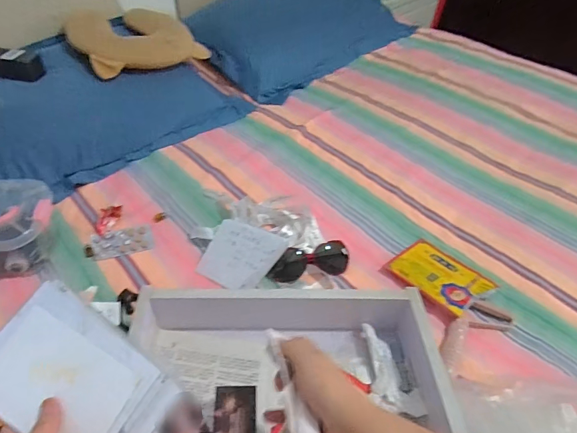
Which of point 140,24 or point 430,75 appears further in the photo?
point 430,75

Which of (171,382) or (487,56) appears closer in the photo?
(171,382)

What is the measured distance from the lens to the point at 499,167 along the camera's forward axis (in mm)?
943

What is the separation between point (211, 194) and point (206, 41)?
577mm

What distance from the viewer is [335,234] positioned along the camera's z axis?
0.76 meters

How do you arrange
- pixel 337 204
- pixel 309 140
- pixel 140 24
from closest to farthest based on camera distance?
pixel 337 204, pixel 309 140, pixel 140 24

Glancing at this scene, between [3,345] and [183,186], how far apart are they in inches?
19.88

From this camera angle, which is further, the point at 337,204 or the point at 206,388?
the point at 337,204

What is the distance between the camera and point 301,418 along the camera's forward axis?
35.7 cm

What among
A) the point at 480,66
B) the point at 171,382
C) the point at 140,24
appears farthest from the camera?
the point at 480,66

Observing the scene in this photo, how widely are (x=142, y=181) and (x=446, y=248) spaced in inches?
23.54

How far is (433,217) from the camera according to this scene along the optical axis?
79.7 centimetres

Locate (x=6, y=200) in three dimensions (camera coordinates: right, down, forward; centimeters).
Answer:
(-48.4, -2.8, 64.6)

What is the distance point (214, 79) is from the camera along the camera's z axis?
1066 mm

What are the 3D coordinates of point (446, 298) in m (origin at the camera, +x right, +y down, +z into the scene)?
(0.239, 0.125, 0.638)

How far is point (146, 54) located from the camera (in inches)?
36.99

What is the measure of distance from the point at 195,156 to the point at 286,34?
57.1 cm

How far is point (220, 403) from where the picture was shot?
51.2cm

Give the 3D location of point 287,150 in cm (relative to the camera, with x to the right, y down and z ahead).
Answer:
(-0.5, -14.8, 90.1)

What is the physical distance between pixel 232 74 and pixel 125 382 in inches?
36.60

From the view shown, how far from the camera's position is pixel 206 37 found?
3.733 feet

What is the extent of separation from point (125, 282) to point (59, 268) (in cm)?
11.8
